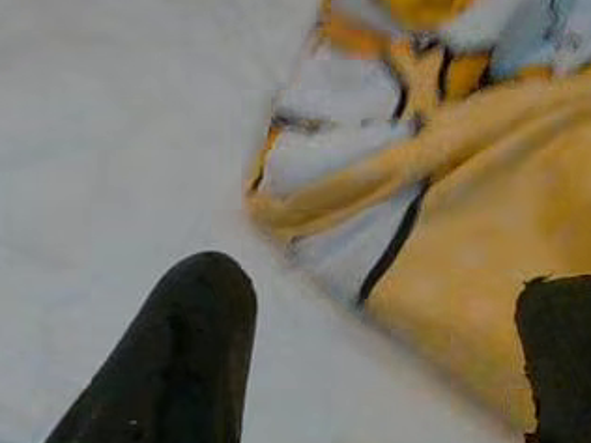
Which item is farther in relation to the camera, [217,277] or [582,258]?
[582,258]

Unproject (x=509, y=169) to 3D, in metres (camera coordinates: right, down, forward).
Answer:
(0.091, -0.022, 0.321)

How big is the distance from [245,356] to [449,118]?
0.263 meters

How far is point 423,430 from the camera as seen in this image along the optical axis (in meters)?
0.277

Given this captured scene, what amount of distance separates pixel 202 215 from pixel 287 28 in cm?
19.5

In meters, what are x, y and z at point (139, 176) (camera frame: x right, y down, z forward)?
(-0.080, -0.022, 0.394)

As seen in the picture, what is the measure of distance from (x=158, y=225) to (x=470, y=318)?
0.155 m

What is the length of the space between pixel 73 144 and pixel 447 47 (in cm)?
21.2

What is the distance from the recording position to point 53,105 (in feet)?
1.471

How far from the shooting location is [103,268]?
34.4cm

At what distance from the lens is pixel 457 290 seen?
0.981ft

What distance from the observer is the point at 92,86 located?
1.523ft

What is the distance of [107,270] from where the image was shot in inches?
13.49

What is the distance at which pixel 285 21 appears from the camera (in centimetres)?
52.0

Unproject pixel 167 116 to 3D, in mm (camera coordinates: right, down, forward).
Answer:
(-72, -59, 437)

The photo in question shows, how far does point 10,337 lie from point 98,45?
0.248 m

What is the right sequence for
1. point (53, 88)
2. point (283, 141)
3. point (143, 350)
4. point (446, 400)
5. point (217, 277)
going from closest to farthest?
point (143, 350)
point (217, 277)
point (446, 400)
point (283, 141)
point (53, 88)

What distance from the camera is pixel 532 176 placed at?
31.7 centimetres

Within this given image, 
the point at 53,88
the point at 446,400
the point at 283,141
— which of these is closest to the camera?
the point at 446,400

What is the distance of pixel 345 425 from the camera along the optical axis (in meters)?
0.281

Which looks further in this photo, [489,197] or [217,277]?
[489,197]

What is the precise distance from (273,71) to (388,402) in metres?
0.248

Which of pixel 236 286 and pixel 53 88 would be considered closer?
pixel 236 286
